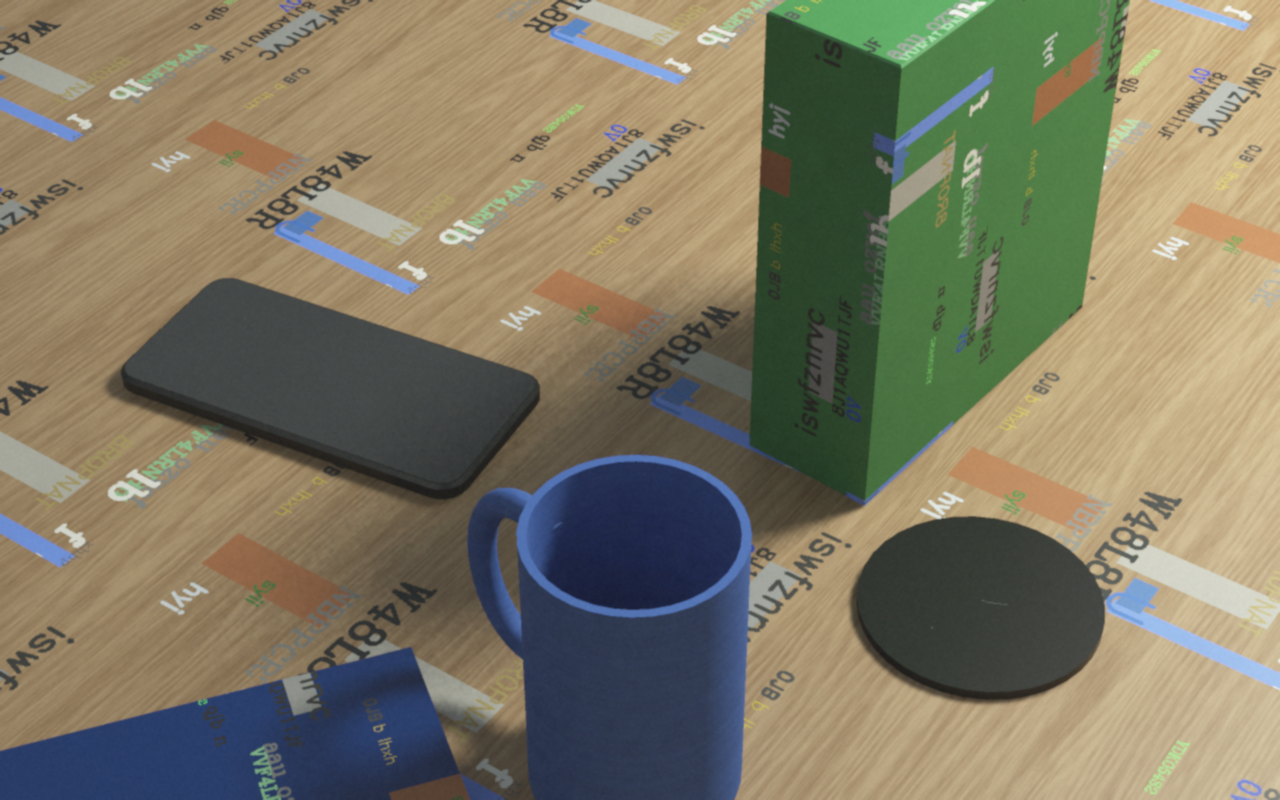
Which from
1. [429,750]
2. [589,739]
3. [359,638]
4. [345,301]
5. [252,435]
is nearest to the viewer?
[589,739]

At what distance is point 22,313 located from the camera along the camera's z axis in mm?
963

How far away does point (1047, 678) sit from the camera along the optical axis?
0.798 metres

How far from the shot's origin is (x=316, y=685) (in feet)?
2.576

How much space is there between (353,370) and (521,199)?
14.4 cm

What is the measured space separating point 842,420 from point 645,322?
0.437ft

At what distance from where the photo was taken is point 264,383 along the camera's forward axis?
915 millimetres

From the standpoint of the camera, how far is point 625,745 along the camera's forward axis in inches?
28.07

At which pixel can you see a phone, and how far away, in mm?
[334,387], 913 mm

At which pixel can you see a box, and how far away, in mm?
(918, 215), 802 mm

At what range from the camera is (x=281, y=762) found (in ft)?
2.490

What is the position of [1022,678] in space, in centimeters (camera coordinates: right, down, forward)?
(13.3, 9.7, 79.8)

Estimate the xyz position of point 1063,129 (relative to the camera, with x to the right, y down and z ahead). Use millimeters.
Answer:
(160, -102, 870)

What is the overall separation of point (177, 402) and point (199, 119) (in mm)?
212

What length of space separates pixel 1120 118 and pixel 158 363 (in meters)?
0.459

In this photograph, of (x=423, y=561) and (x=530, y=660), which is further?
(x=423, y=561)

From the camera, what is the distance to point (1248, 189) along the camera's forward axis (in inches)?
40.57

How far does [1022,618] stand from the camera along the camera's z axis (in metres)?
0.821

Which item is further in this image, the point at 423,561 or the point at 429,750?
the point at 423,561
